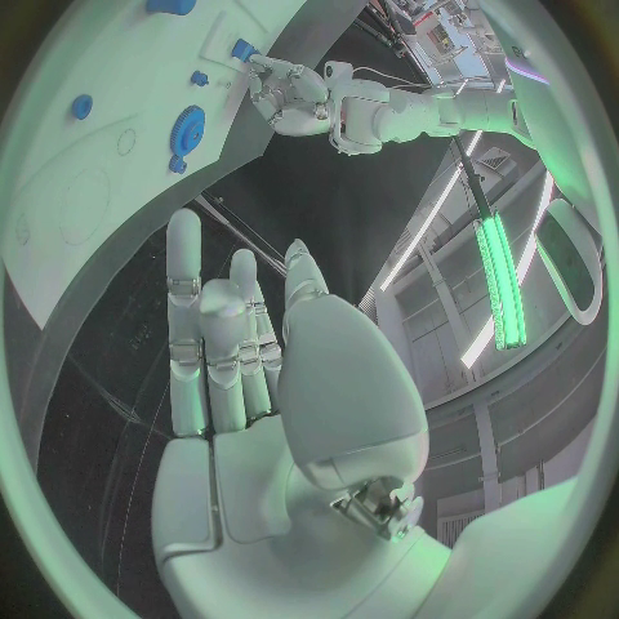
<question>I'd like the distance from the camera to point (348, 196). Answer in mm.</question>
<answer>It's 1069 mm away.</answer>
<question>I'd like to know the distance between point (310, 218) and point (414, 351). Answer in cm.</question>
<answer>About 230.4 cm.</answer>
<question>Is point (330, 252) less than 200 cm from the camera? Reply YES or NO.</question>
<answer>YES</answer>
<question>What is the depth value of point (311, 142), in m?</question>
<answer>It's about 0.879 m away.</answer>
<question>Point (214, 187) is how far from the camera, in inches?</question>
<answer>Estimated at 34.2 in.</answer>
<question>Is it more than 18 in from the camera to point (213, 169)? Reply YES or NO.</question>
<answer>NO</answer>
